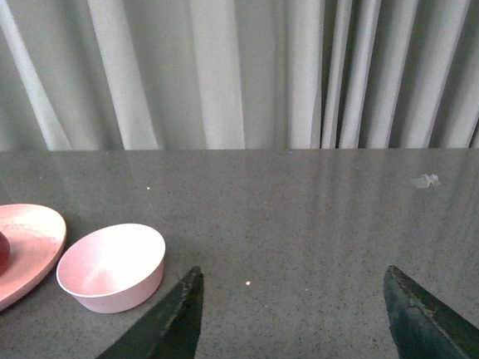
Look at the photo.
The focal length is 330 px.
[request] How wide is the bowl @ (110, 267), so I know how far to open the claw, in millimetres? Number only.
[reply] 120
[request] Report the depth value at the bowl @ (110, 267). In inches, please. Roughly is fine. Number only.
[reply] 17
